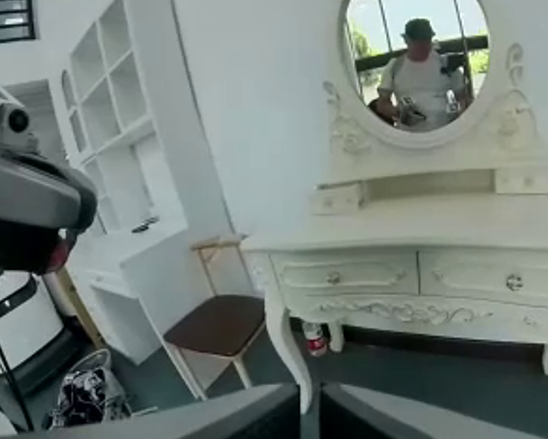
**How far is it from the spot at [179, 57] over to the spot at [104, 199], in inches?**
40.0

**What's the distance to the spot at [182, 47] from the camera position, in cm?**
128.2

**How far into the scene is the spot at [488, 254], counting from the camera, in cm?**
45.6

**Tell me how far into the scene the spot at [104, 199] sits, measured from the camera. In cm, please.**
174.8

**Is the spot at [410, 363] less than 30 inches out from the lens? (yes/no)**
No

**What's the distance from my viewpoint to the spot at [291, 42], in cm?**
96.9

